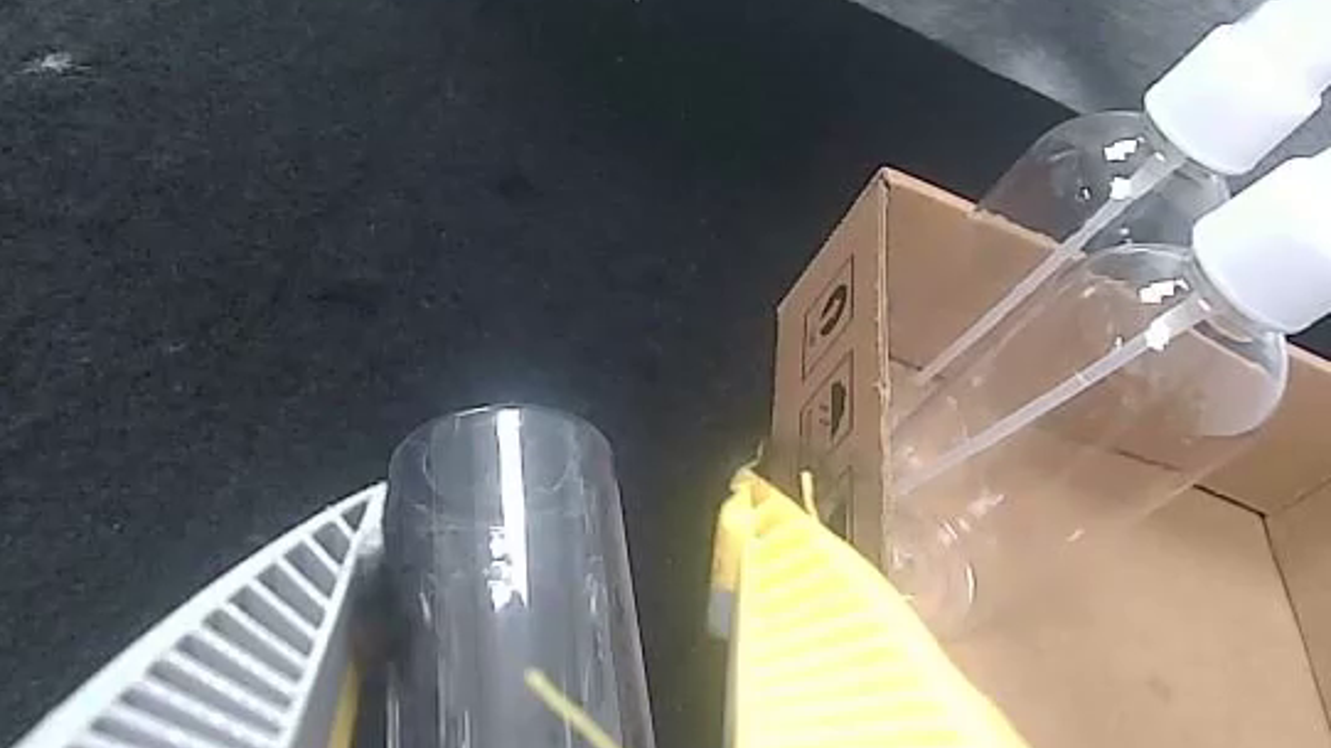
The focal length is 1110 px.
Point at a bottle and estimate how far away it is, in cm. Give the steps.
Pixel: (1137, 372)
Edges: (1053, 283), (1191, 484)
Apparent size = √((1191 - 1053)² + (484 - 283)²) = 244 px
True size ≈ 4.8 cm
Depth = focal length × true size / apparent size = 1110 × 4.8 / 244 = 21.8 cm
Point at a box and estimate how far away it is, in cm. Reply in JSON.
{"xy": [1160, 675], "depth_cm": 26.9}
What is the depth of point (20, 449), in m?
0.212
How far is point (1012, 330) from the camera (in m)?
0.257
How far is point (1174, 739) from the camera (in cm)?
25.9
